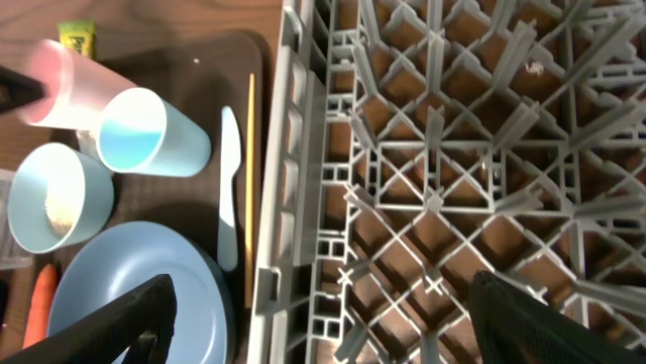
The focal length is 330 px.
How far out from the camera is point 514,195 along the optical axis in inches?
9.16

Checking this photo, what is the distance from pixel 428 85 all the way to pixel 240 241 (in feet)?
0.739

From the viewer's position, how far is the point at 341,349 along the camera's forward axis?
0.222 metres

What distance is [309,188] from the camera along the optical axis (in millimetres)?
279

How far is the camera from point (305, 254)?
0.889 ft

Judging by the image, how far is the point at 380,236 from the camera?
0.288 meters

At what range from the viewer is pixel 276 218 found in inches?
8.77

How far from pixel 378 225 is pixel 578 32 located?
0.743ft

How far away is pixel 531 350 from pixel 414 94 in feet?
0.866

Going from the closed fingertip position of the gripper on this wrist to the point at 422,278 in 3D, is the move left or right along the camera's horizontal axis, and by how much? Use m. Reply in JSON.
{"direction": "right", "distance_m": 0.085}

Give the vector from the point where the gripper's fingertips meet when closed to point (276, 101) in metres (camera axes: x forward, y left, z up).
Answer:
(0.138, 0.031, 0.091)

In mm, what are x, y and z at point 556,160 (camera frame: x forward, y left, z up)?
(250, -182, 16)

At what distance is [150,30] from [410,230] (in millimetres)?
404

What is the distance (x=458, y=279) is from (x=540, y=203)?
9.1 centimetres

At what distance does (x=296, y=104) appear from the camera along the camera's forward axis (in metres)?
0.255

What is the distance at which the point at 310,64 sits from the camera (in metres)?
0.287

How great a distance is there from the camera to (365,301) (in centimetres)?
28.4

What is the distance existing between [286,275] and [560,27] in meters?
0.295

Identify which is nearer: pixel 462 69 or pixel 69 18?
pixel 462 69

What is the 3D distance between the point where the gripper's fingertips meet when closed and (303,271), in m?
0.193

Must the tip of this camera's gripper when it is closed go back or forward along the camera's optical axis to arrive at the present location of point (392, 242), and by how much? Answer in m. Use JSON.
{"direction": "forward", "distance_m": 0.176}

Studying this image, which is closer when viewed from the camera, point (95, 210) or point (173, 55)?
point (95, 210)

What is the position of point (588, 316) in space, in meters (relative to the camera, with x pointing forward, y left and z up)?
(0.233, -0.193, -0.098)

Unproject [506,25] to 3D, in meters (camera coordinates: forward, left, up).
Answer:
(0.271, -0.155, 0.129)

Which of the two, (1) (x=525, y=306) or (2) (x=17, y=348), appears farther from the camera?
(2) (x=17, y=348)

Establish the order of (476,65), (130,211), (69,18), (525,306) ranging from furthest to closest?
(69,18) → (130,211) → (476,65) → (525,306)

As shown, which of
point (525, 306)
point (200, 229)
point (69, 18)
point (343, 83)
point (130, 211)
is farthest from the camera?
point (69, 18)
